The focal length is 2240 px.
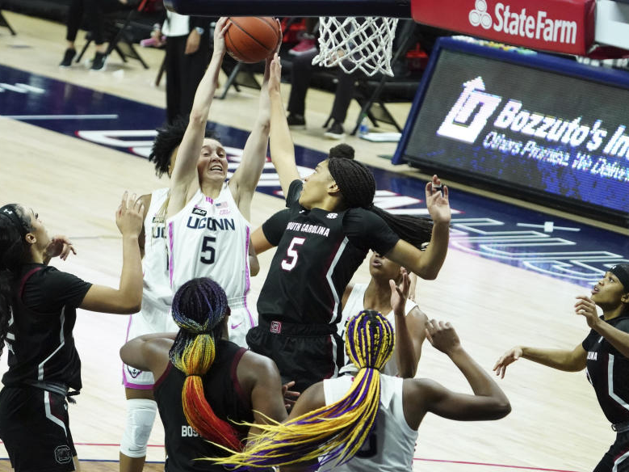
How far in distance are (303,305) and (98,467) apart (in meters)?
1.96

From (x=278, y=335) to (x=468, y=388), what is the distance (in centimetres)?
469

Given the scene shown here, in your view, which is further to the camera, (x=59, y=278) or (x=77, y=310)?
(x=77, y=310)

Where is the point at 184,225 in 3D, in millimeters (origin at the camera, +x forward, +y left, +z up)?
(9898, 575, 45)

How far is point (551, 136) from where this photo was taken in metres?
22.5

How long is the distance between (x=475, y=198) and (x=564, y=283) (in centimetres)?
504

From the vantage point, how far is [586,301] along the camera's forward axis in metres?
8.81

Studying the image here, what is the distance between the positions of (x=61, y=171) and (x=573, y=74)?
17.1 feet

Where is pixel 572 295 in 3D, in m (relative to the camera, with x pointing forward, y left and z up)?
(17.43, -2.00, -0.46)

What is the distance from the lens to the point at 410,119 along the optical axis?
24.4 m

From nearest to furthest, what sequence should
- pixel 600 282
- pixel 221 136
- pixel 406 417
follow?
1. pixel 406 417
2. pixel 600 282
3. pixel 221 136

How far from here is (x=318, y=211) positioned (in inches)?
356

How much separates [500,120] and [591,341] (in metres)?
13.4

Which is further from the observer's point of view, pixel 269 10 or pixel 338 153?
pixel 338 153

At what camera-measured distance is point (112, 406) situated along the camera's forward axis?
471 inches

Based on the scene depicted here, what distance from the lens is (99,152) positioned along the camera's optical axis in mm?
23824

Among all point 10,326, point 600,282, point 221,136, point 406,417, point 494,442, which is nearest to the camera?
point 406,417

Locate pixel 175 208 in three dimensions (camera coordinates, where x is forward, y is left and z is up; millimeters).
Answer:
(10038, 623, 121)

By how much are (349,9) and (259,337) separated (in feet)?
4.56

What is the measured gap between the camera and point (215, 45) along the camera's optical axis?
10304 mm

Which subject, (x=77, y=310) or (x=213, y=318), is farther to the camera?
(x=77, y=310)

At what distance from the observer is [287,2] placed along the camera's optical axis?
8328 mm

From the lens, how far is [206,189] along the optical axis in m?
10.2
